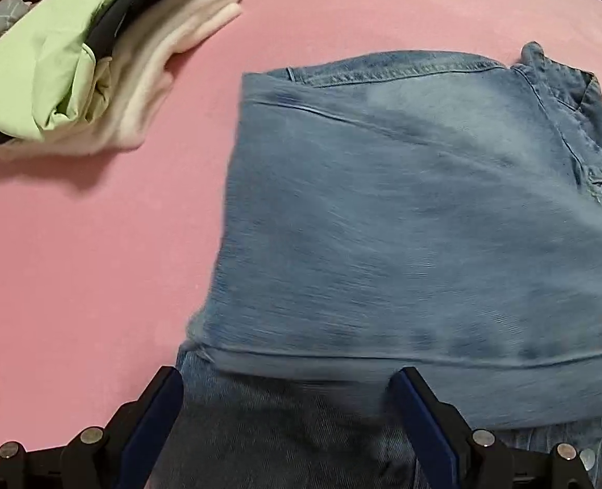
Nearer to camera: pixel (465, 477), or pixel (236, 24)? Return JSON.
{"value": "pixel (465, 477)"}

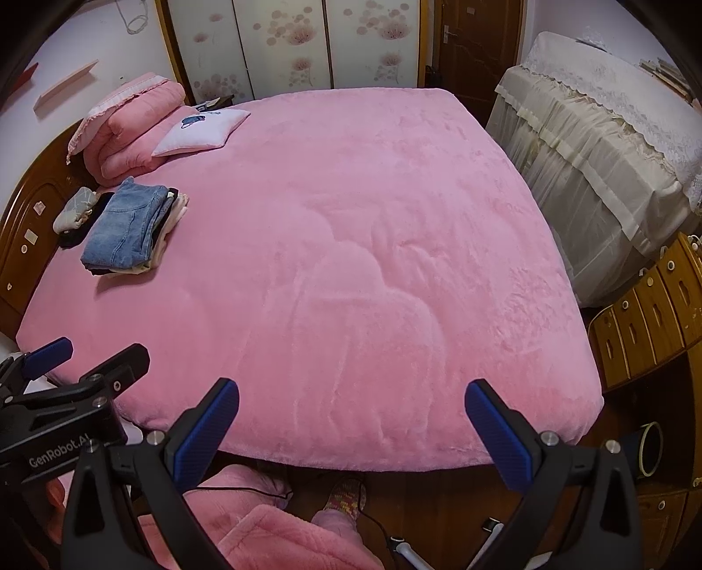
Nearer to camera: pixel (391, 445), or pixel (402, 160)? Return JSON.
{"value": "pixel (391, 445)"}

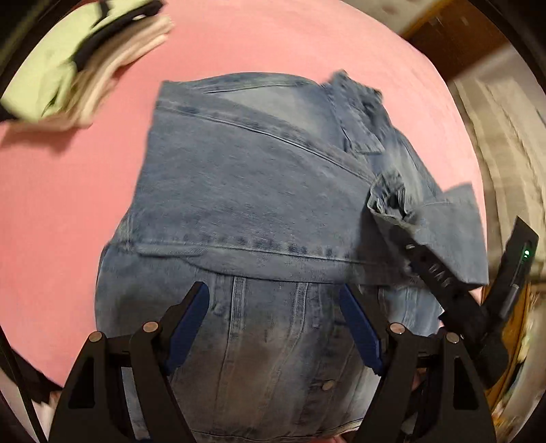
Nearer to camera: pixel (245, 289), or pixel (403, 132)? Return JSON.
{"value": "pixel (245, 289)"}

